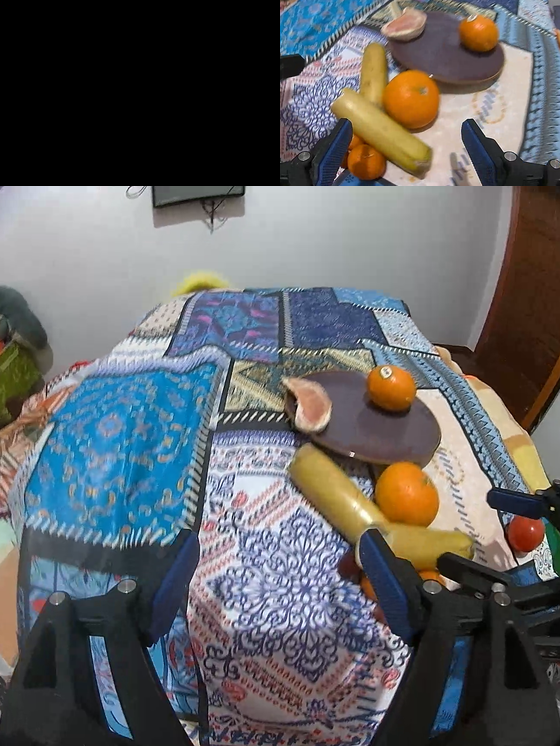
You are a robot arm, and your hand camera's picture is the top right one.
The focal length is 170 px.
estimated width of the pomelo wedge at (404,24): 46 millimetres
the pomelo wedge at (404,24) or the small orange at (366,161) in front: the small orange
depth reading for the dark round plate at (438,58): 256 millimetres
